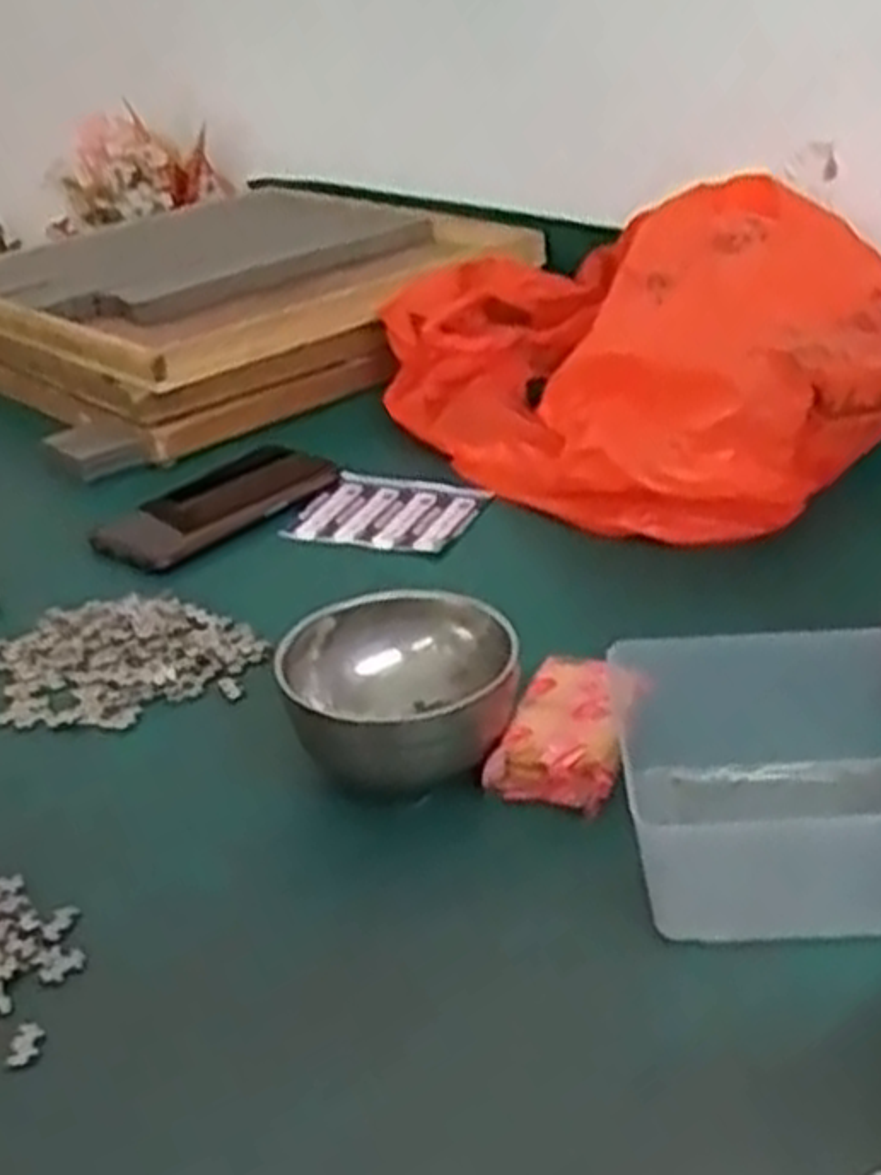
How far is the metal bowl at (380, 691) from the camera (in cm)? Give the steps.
Edge pixels: (275, 681), (519, 681)
Actual size ≈ 11.3 cm
Size in pixels = 519 - 275 = 244 px
Focal length ≈ 1300 px
Distance = focal length × actual size / size in pixels = 1300 × 11.3 / 244 = 60.2 cm
